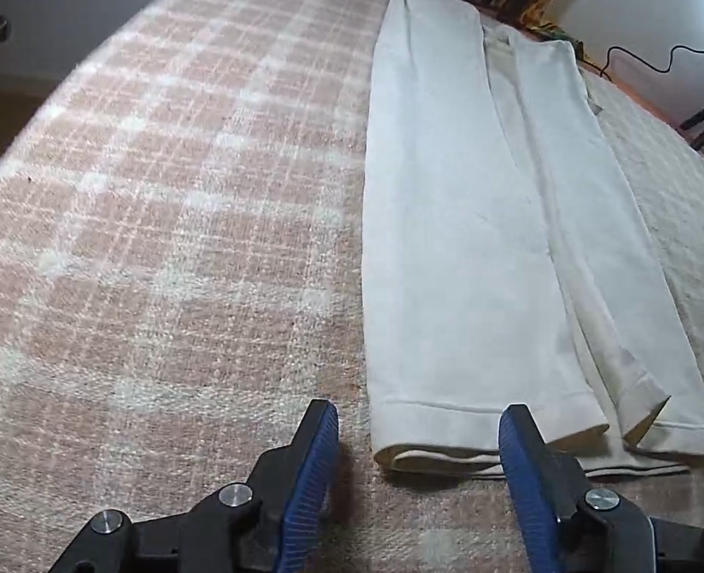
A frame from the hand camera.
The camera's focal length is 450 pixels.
**Question:** So how far away from us is point (573, 272) in this picture? Roughly is fine.
**Answer:** Somewhere near 20 cm.

**Question:** Find the difference in distance from the camera, the plaid cover near (134, 227) versus point (479, 550). Roughly is fine.
**Answer:** About 3 cm further away.

**Question:** What's the distance to point (381, 78) from the camera position? Roughly is fine.
**Answer:** About 25 cm.

**Question:** what depth is point (545, 241) at
Roughly is fine.
**Answer:** I'd estimate 21 cm.

**Question:** how far past point (464, 374) is point (452, 186), depth-wise
Roughly is fine.
**Answer:** It's 6 cm farther away.

